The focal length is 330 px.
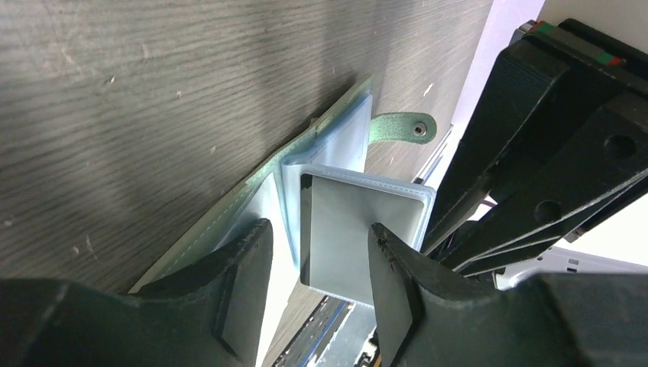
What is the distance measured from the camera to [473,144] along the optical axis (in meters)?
0.14

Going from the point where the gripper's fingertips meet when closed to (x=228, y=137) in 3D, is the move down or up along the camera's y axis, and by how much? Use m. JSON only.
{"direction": "up", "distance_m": 0.034}

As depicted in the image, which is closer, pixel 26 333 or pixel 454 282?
pixel 26 333

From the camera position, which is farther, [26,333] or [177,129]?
[177,129]

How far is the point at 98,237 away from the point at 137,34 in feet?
0.17

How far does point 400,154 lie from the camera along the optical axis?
0.35 meters

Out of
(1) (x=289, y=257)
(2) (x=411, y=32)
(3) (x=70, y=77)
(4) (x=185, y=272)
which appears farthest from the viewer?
(2) (x=411, y=32)

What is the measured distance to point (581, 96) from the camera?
0.12m

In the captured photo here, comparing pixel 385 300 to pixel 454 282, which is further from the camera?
pixel 385 300

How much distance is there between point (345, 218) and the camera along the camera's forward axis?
0.15 meters

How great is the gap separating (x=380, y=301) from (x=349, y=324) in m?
0.40

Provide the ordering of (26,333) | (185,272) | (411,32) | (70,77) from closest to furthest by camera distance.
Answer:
(26,333) → (70,77) → (185,272) → (411,32)

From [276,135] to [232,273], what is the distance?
0.217 ft

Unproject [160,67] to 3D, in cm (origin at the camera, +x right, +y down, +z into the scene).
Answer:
(-4.0, -2.9, 8.1)

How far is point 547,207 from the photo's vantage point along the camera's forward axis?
0.414 ft

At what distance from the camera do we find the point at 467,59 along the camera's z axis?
51.0 centimetres

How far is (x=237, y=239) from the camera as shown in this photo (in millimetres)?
115

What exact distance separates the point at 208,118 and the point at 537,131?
0.13 metres

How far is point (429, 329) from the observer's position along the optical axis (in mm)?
63

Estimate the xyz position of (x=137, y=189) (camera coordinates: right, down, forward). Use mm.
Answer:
(-50, 1, 88)

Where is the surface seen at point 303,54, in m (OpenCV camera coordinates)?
(-0.008, -0.052, 0.131)

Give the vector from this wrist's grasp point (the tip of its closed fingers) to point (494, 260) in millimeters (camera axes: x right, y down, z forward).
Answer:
(91, 21, 20)

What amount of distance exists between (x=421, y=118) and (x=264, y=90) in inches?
4.93

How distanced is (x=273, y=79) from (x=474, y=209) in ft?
0.37

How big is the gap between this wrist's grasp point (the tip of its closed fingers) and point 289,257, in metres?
0.05

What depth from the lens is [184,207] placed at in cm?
10.6

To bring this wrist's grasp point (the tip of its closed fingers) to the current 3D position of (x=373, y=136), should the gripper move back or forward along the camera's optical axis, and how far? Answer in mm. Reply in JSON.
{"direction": "forward", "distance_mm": 78}
